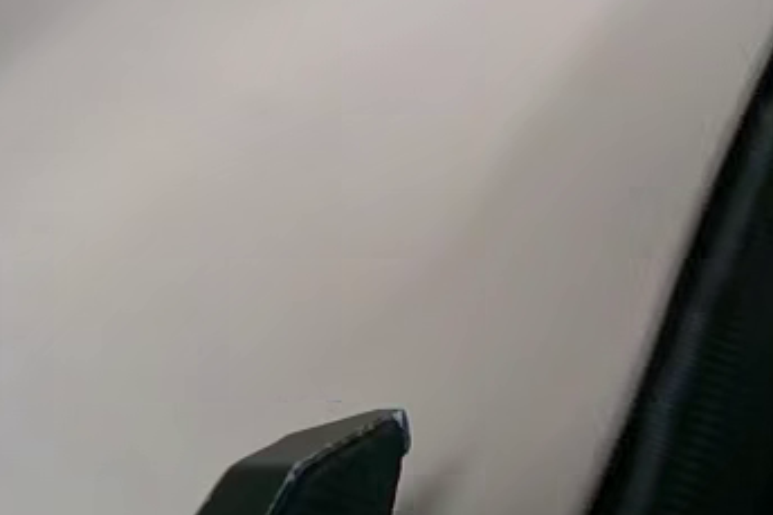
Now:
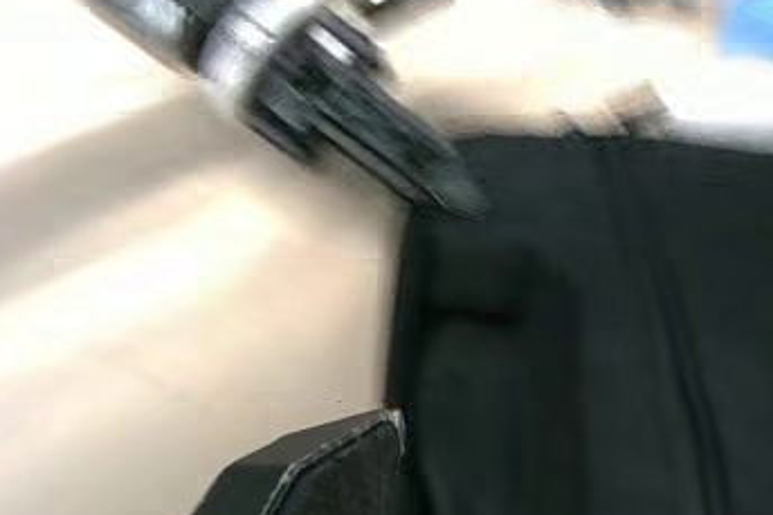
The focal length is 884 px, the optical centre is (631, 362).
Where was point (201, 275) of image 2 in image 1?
out of view
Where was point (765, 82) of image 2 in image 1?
out of view
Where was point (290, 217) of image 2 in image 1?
out of view
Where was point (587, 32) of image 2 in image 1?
out of view
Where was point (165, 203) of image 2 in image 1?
out of view
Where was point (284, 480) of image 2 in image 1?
on the gripper
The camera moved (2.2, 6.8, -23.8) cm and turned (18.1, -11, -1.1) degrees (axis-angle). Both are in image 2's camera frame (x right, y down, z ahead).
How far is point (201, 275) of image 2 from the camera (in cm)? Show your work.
Match in image 1: out of view, so can't triangulate
Depth by eye ≈ 34.4 cm
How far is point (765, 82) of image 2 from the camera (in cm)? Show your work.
Match in image 1: out of view, so can't triangulate
Depth by eye ≈ 48.2 cm
